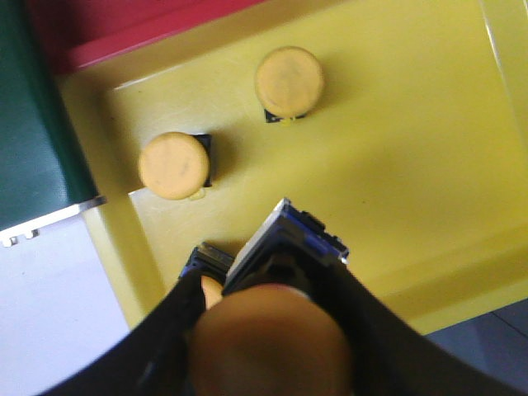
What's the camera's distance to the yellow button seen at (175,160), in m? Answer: 0.222
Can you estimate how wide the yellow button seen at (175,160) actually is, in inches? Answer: 1.4
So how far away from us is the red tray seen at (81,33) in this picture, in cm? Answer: 28.5
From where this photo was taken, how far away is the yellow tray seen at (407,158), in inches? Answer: 11.6
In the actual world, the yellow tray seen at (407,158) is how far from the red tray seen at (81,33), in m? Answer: 0.246
